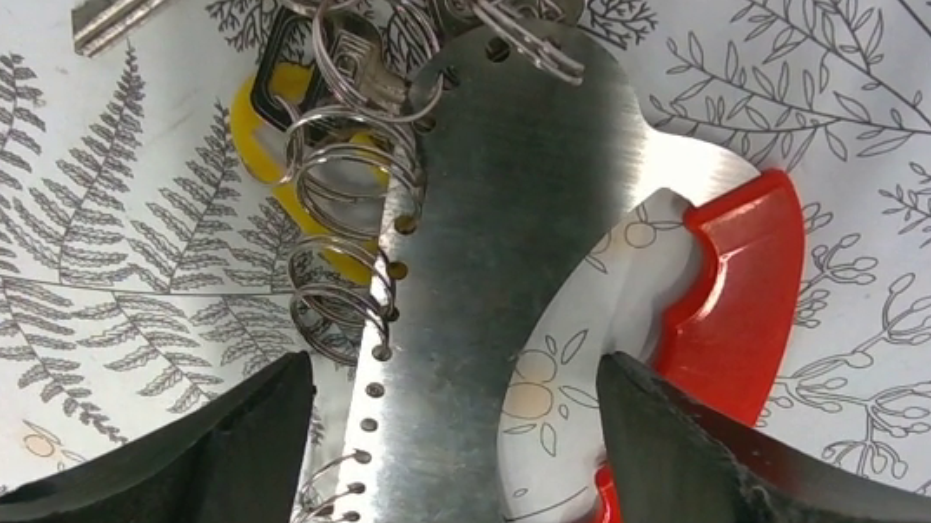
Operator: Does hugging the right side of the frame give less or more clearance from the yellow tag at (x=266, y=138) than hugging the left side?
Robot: more
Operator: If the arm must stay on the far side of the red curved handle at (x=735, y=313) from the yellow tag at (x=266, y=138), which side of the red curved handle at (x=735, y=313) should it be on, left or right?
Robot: right
